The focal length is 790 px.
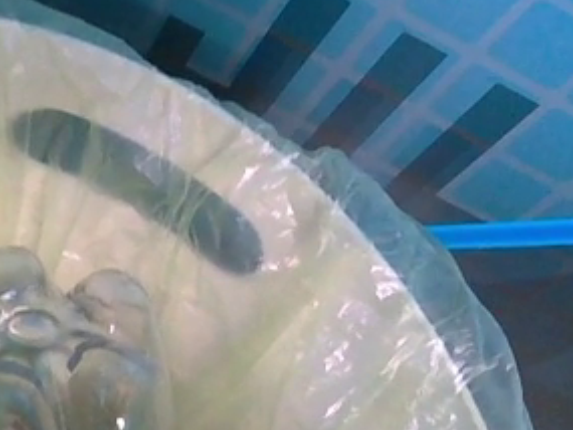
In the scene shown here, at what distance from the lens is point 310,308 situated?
0.774 ft

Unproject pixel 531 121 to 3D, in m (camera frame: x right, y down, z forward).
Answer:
(0.097, -0.038, 0.324)

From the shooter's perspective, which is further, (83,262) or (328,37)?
(328,37)

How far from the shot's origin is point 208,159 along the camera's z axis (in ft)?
0.747

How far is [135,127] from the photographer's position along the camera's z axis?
225mm

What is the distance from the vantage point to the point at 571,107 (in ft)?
1.038

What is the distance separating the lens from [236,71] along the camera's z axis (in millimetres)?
326

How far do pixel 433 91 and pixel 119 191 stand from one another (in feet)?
0.460

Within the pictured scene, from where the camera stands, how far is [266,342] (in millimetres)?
250

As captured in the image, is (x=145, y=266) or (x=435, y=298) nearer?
(x=435, y=298)

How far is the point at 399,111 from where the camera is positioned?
0.330 m

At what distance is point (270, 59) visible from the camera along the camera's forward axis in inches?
12.55

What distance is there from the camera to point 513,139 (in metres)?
0.333

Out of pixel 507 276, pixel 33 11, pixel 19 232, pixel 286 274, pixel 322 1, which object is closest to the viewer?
pixel 33 11

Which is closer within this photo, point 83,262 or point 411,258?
point 411,258

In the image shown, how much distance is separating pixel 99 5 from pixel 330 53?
3.77 inches

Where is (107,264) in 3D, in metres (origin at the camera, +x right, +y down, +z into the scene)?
(-0.063, 0.017, 0.271)

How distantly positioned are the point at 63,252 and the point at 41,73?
0.259 ft

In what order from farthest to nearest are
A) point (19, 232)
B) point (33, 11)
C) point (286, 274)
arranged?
point (19, 232)
point (286, 274)
point (33, 11)

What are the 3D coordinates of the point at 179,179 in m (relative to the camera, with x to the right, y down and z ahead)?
(-0.032, -0.011, 0.235)

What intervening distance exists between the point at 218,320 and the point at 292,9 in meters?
0.122

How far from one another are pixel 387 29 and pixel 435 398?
0.146 m

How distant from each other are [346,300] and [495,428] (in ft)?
0.162
